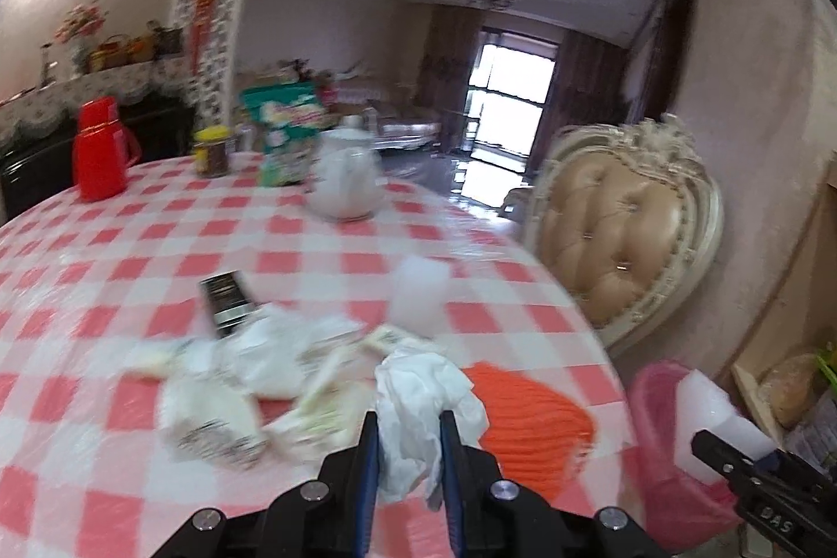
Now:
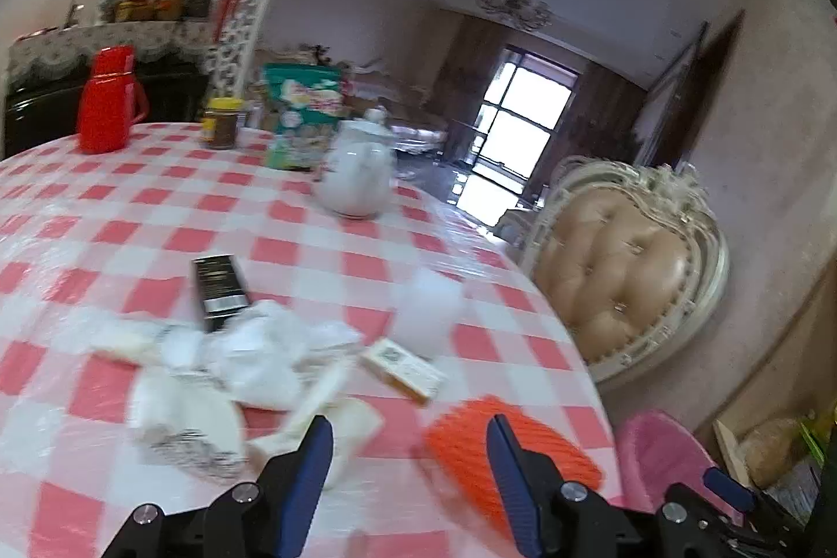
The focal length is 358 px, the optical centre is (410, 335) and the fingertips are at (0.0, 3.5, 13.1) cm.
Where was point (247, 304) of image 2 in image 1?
[252, 311]
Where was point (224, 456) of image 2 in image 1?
[242, 442]
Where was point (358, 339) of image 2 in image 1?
[359, 328]
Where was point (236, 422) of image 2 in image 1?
[252, 412]
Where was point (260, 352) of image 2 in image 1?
[264, 348]
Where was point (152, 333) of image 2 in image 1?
[173, 348]
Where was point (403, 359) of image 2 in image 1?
[402, 340]
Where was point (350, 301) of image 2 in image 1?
[352, 296]
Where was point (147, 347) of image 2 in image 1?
[169, 361]
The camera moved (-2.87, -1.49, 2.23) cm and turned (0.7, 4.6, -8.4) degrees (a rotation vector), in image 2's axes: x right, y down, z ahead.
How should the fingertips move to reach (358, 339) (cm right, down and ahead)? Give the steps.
Match in image 1: (359, 328)
Lens distortion: small
With the camera's turn undone = (359, 328) rotated by (-0.7, -4.6, 8.4) degrees = (331, 323)
Disparity in x = 331 − 358 = -27 px
Pixels from centre = 331 − 410 = -79 px
Depth = (focal length × move right − pixels from centre × move ahead) ÷ disparity = (358 × (-2.87) − (-79) × 2.23) ÷ (-27) = (-1027.46 − (-176.17)) ÷ (-27) = -851.29 ÷ (-27) = 31.5 cm
Right of the camera = (x − centre x) × depth ÷ focal length = (358 − 410) × 31.5 ÷ 358 = -4.6 cm
Down from the camera = (y − centre y) × depth ÷ focal length = (339 − 335) × 31.5 ÷ 358 = 0.4 cm
From the fingertips = (right, down, depth) − fingertips = (-4.6, 0.4, 31.5) − (0.0, 3.5, 13.1) = (-4.6, -3.1, 18.4) cm
Between the fingers? no
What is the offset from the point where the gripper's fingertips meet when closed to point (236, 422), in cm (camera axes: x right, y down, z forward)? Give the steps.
Match in image 1: (252, 412)
Lens distortion: noticeable, but triangulation still works here
With the camera's turn undone = (252, 412) rotated by (-0.7, -4.6, 8.4) degrees = (205, 393)
Disparity in x = 205 − 236 = -31 px
Pixels from centre = 205 − 410 = -205 px
Depth = (focal length × move right − pixels from centre × move ahead) ÷ disparity = (358 × (-2.87) − (-205) × 2.23) ÷ (-31) = (-1027.46 − (-457.15)) ÷ (-31) = -570.31 ÷ (-31) = 18.4 cm
Right of the camera ≈ -9.9 cm
Down from the camera ≈ 5.0 cm
From the fingertips = (right, down, depth) − fingertips = (-9.9, 5.0, 18.4) − (0.0, 3.5, 13.1) = (-9.9, 1.5, 5.3) cm
Between the fingers? no
